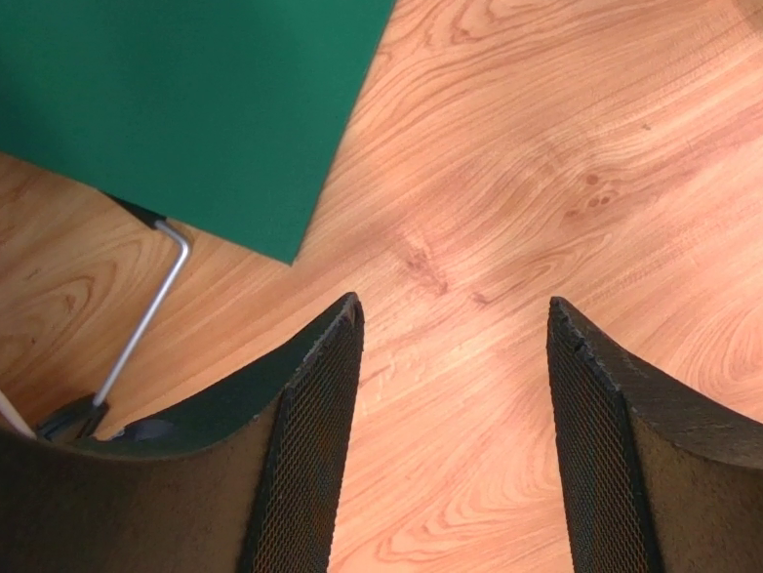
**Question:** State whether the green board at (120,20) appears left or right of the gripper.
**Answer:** left

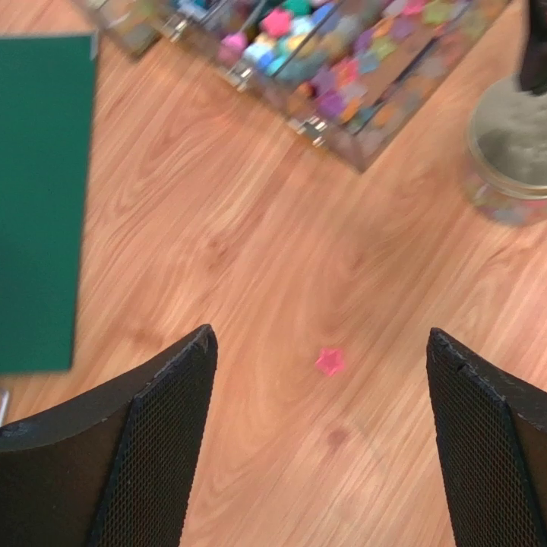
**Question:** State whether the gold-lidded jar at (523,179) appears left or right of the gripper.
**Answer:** right

